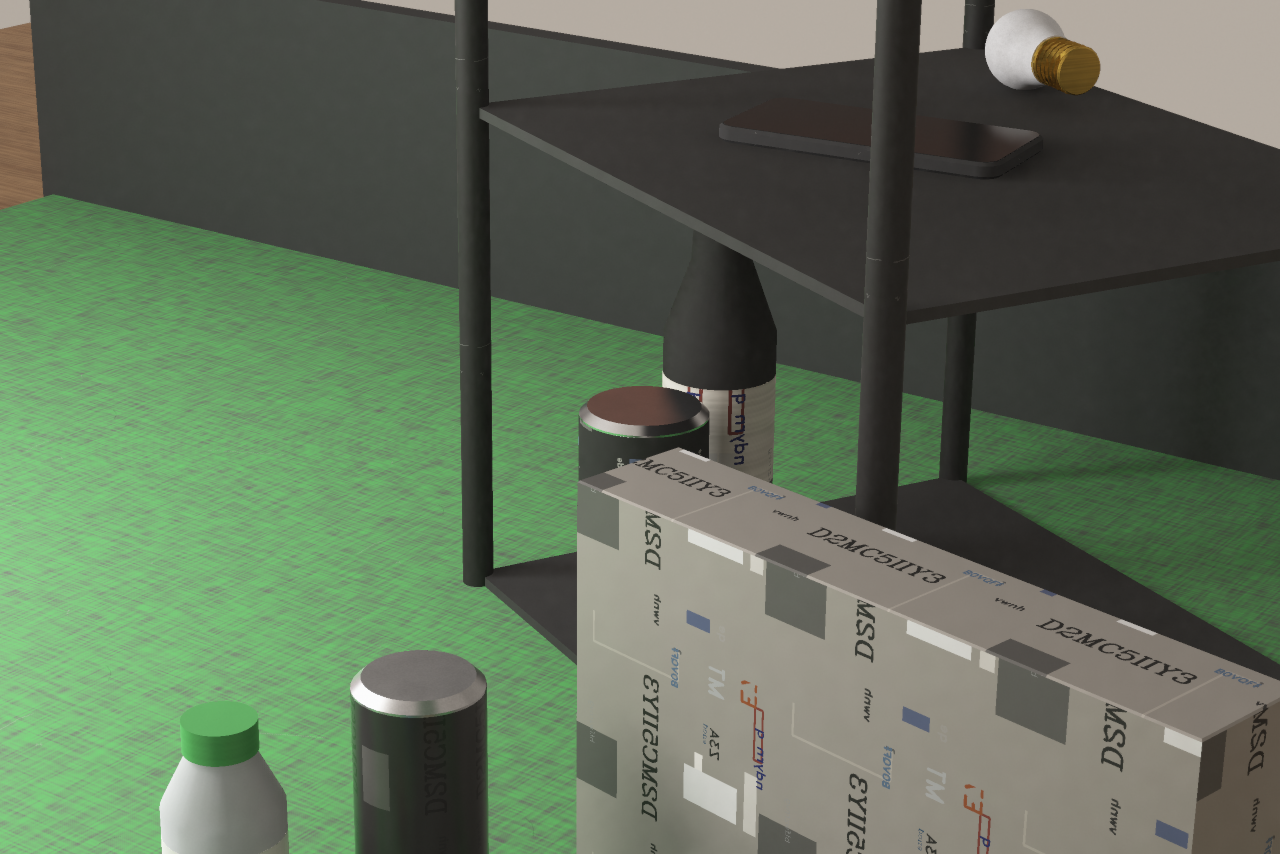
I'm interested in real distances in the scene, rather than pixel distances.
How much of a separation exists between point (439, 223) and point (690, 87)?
1.837 feet

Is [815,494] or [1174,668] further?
[815,494]

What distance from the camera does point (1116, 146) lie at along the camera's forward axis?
127.2cm

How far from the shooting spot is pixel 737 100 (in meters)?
1.351

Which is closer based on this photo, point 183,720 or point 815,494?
point 183,720

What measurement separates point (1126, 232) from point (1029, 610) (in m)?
0.256

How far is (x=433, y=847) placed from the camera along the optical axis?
40.07 inches

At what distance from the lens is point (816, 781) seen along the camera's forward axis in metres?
0.988

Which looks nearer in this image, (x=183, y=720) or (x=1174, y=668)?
(x=1174, y=668)

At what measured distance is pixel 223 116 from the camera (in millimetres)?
2003

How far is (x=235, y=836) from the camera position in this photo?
39.65 inches

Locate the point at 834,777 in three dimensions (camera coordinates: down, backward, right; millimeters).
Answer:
(131, -981, 73)

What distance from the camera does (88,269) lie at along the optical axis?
195.0cm

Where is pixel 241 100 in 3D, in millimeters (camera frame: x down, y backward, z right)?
(-247, -1988, -301)

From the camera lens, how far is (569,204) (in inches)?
72.21

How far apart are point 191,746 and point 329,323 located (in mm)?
857

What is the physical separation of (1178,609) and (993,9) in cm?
34.9
